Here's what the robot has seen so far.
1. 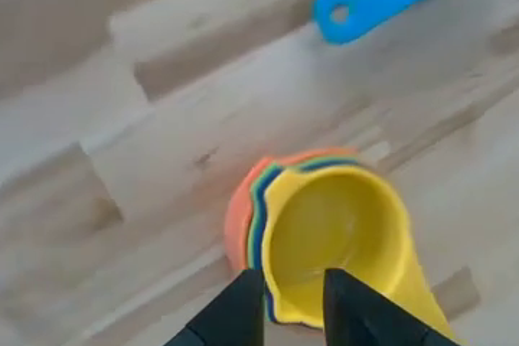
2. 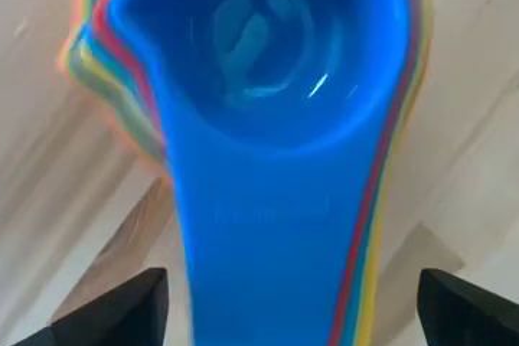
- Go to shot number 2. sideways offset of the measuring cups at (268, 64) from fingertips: Left: 0.007m
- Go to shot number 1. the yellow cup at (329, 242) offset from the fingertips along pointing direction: 0.119m
